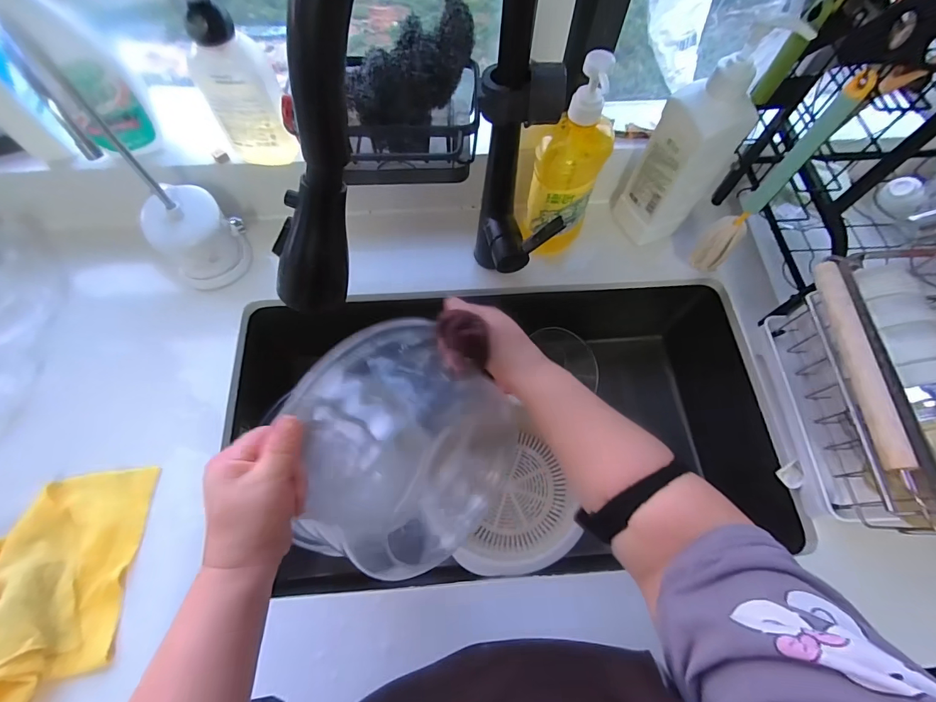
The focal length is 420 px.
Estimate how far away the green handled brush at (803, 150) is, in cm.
47.2
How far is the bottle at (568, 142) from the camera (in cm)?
52.9
